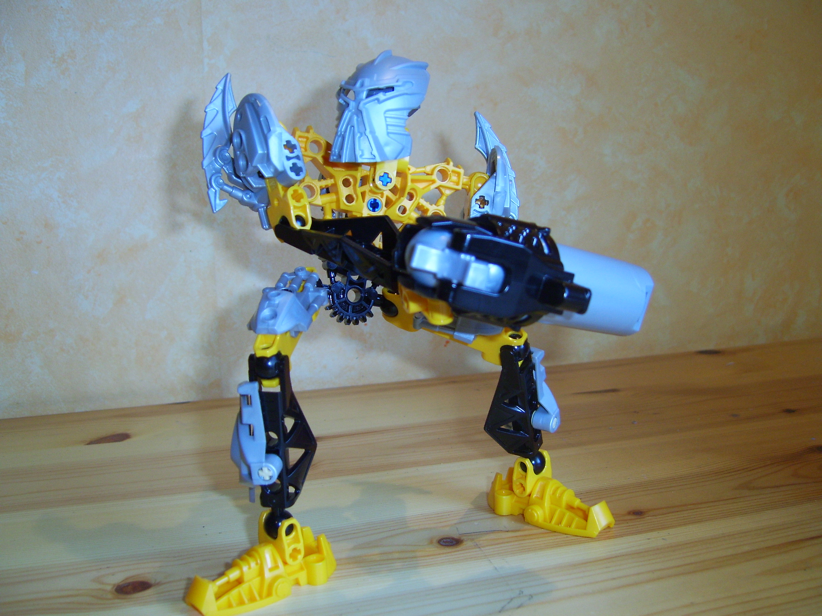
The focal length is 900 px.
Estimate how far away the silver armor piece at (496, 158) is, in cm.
31.6
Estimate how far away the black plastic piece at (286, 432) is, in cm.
30.2
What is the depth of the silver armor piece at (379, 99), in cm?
30.8
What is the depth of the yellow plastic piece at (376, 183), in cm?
31.5
